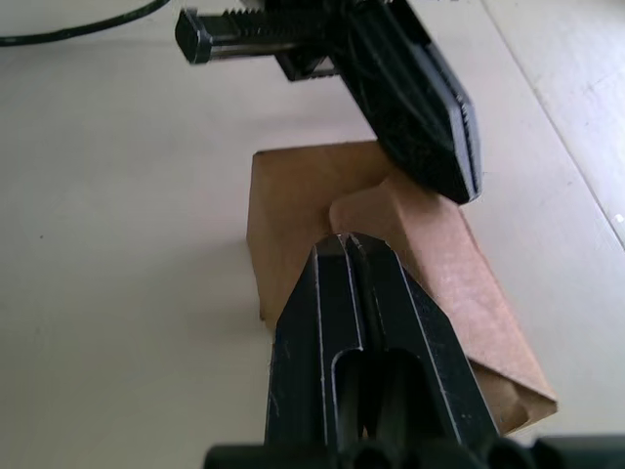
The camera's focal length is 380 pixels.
In terms of distance from the camera, does the spot at pixel (567, 37) exceed the spot at pixel (517, 410)? Yes or no? yes
What's the range from the camera to the spot at pixel (510, 321)? No need to be exact. approx. 11 cm
At what distance from the camera does the spot at pixel (543, 413) appear? No need to be exact. approx. 10 cm
distance camera the spot at pixel (419, 30)
No need to be exact. approx. 12 cm
how much further is the spot at pixel (595, 101) than the spot at pixel (577, 455) from the cam
No need to be exact. approx. 22 cm
Distance of the spot at pixel (419, 30) relative to the spot at pixel (517, 410)? No need to be exact. approx. 11 cm
